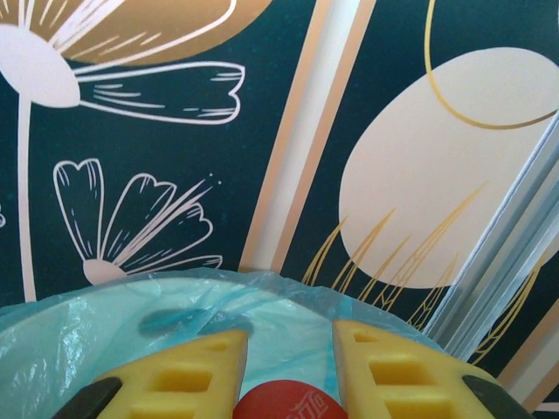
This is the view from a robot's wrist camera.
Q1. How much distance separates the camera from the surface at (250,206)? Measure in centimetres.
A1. The estimated depth of the surface at (250,206) from the camera is 30.4cm.

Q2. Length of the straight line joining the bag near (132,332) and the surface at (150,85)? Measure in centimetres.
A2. The distance of the bag near (132,332) from the surface at (150,85) is about 17.4cm.

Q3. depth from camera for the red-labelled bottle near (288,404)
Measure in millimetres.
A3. In camera coordinates, the red-labelled bottle near (288,404) has a depth of 71mm.

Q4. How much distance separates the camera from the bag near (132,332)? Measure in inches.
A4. Along the camera's viewing axis, the bag near (132,332) is 9.3in out.

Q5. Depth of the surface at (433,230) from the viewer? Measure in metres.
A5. The surface at (433,230) has a depth from the camera of 0.358m.

